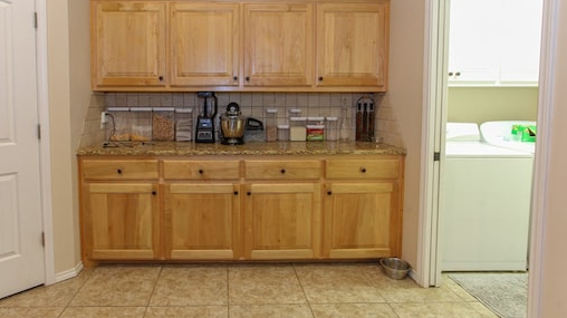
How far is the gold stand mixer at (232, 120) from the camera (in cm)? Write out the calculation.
Opposite edges: (232, 101), (232, 143)
Actual size ≈ 34.4 cm
Size in pixels = 143 - 101 = 42 px
Focal length ≈ 350 px
Depth = focal length * actual size / size in pixels = 350 * 34.4 / 42 = 286.7 cm
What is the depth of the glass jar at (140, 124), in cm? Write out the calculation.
Opposite edges: (140, 106), (141, 142)
Actual size ≈ 32.2 cm
Size in pixels = sqrt((141 - 140)^2 + (142 - 106)^2) = 36 px
Depth = focal length * actual size / size in pixels = 350 * 32.2 / 36 = 313.1 cm
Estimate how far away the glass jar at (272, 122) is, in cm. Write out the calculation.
Opposite edges: (271, 107), (271, 141)
Actual size ≈ 31.1 cm
Size in pixels = 141 - 107 = 34 px
Depth = focal length * actual size / size in pixels = 350 * 31.1 / 34 = 320.1 cm
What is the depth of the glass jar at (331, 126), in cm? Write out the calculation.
Opposite edges: (332, 116), (332, 140)
Actual size ≈ 22.6 cm
Size in pixels = 140 - 116 = 24 px
Depth = focal length * actual size / size in pixels = 350 * 22.6 / 24 = 329.6 cm
